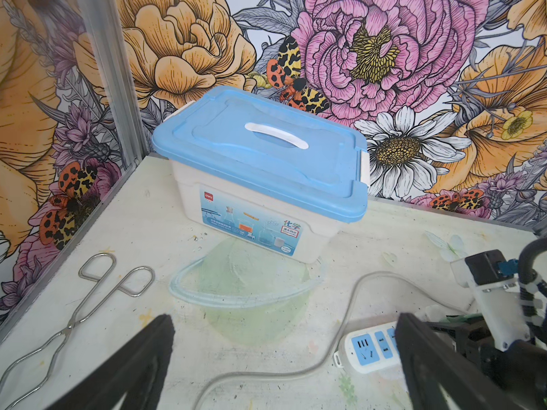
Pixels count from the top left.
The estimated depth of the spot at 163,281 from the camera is 39 centimetres.
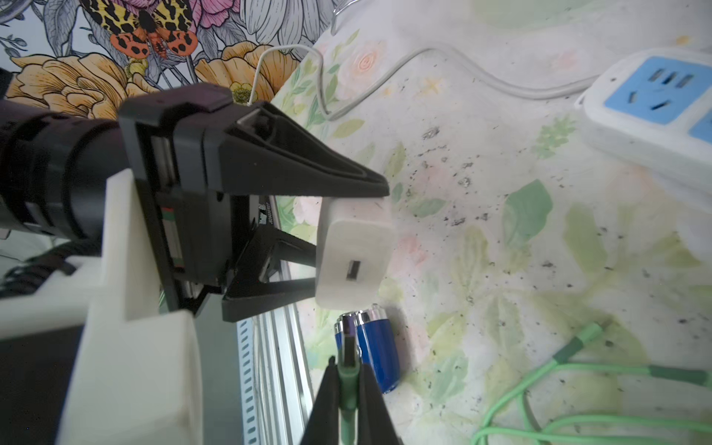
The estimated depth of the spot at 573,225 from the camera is 17 centimetres.
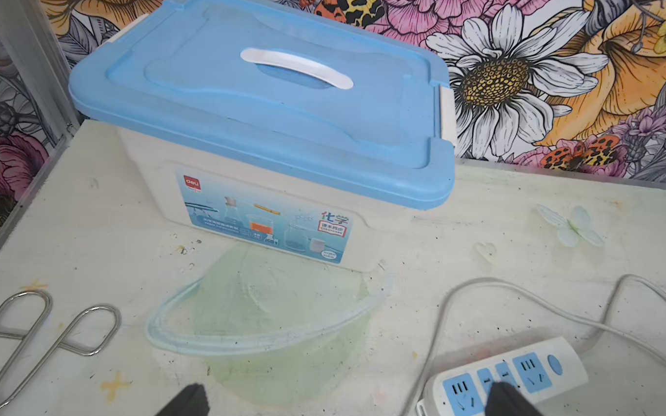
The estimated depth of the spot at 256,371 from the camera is 33 centimetres.
